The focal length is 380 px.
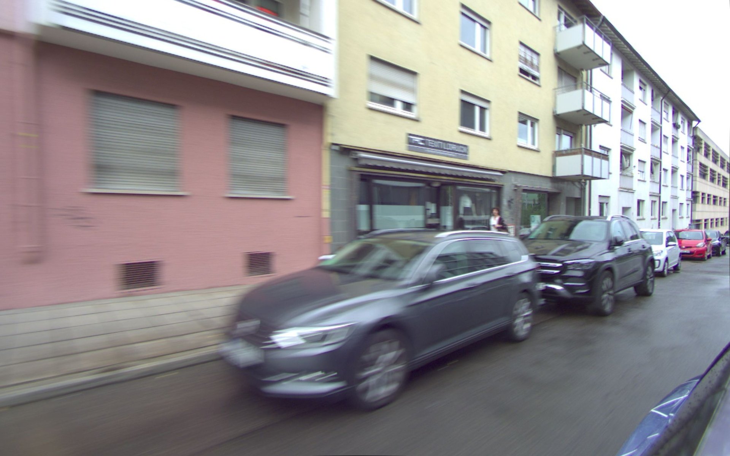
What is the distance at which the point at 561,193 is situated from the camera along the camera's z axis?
686 inches

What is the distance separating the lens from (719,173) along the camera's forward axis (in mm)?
72233

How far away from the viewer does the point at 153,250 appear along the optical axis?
6.42 meters

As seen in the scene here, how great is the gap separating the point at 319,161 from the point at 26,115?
16.5 ft

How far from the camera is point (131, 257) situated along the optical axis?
20.4 ft

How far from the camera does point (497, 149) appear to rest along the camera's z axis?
45.0 ft

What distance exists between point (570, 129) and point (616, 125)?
6890mm

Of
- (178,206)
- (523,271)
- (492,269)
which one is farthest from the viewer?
(178,206)

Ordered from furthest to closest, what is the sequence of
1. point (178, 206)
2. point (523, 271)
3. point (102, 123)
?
point (178, 206) > point (102, 123) > point (523, 271)

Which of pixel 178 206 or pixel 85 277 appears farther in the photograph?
pixel 178 206

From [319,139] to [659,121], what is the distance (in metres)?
32.7

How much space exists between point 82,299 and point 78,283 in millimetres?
245

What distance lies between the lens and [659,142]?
97.4 ft

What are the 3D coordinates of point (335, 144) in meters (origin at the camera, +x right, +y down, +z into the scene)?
(-0.57, -1.78, 8.88)

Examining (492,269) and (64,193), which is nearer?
(492,269)

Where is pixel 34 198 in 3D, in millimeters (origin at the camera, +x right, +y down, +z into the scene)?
(-4614, -341, 5339)

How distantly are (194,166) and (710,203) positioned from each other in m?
83.2

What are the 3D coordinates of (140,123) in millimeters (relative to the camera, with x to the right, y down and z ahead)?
(-3720, -1634, 6396)

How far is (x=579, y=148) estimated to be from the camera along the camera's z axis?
1612cm

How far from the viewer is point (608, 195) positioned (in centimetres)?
2219

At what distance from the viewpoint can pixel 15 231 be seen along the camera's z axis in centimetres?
528

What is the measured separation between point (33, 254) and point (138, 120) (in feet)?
8.13

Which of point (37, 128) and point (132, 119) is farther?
point (132, 119)
